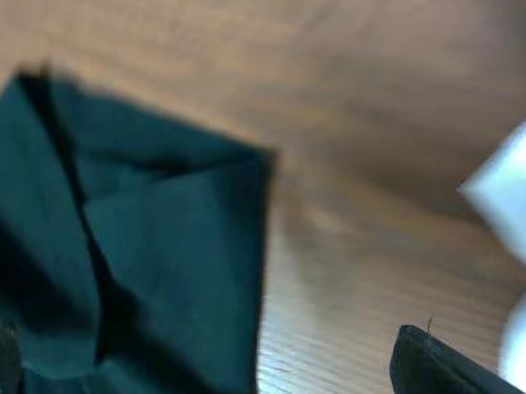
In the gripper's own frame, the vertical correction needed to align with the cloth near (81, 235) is 3.5 centimeters down.
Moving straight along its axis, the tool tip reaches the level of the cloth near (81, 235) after 11.8 centimeters.
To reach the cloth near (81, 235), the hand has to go left.
